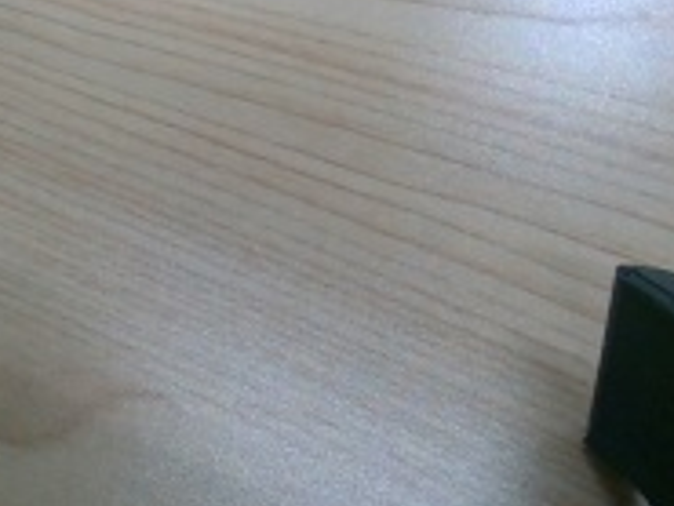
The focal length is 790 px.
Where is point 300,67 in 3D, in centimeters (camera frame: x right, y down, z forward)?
(-0.6, -3.1, 13.4)

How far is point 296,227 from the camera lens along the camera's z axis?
0.12 meters

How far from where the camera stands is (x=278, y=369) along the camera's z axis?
0.11m

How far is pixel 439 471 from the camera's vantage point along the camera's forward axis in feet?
0.34

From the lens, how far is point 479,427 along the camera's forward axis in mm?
107

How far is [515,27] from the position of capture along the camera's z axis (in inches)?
5.64

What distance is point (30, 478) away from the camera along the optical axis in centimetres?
9.5

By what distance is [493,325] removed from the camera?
0.11 metres

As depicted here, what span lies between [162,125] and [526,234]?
0.192 ft

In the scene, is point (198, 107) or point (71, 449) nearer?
point (71, 449)

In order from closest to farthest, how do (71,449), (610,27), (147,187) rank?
(71,449), (147,187), (610,27)

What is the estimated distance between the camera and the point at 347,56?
0.14 meters

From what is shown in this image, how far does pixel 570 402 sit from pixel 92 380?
0.209ft

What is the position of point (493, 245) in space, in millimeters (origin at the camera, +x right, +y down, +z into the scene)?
(22, -1, 121)

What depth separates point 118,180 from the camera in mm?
119

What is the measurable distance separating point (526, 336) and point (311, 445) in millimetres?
34

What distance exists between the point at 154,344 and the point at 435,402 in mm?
38

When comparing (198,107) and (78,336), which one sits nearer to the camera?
(78,336)

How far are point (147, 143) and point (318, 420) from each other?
5.1 centimetres

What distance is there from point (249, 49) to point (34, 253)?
5.1cm

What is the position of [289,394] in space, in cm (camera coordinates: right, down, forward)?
(-0.7, 1.9, 10.6)

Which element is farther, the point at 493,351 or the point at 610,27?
the point at 610,27

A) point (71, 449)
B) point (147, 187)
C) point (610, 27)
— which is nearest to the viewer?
point (71, 449)
